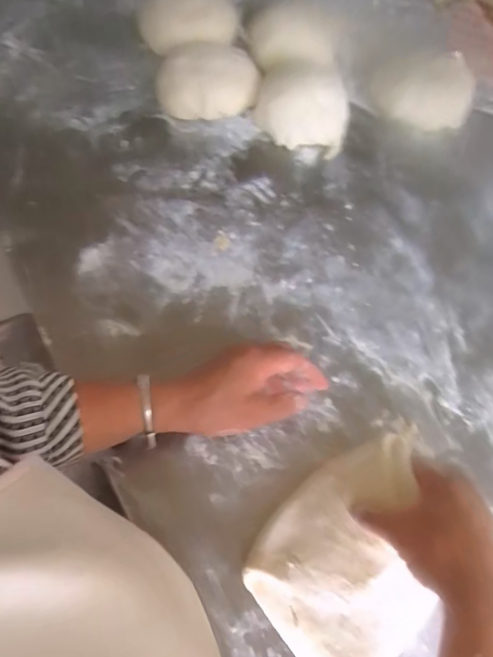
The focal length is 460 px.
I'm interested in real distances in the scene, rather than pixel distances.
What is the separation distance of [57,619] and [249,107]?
2.005ft

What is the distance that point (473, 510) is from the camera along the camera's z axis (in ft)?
1.141

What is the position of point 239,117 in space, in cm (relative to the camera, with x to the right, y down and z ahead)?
(-0.9, -28.5, 62.4)

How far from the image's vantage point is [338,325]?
0.523 m

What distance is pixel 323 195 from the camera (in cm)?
58.9

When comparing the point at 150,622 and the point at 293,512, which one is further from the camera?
the point at 293,512

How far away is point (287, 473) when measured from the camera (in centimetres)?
45.1

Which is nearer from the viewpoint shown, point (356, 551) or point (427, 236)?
point (356, 551)

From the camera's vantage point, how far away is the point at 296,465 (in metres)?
0.455

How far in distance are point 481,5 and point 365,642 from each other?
0.801 m

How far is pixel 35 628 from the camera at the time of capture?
0.179 m

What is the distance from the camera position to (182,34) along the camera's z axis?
2.189ft

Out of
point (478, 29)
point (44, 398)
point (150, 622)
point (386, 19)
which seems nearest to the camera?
point (150, 622)

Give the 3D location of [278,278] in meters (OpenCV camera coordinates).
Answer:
(0.037, -0.059, 0.543)

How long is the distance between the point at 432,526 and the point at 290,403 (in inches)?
5.88

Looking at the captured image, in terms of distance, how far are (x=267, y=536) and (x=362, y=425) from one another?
146 millimetres

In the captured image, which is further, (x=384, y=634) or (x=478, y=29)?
(x=478, y=29)

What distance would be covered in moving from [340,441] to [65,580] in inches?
12.57

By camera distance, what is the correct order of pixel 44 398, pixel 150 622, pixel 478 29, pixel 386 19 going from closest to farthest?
1. pixel 150 622
2. pixel 44 398
3. pixel 478 29
4. pixel 386 19

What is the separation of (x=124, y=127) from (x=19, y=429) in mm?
443

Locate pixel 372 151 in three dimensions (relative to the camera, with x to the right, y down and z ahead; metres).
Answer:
(0.170, -0.238, 0.620)

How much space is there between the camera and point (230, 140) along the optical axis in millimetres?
605

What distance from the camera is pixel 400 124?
25.02 inches
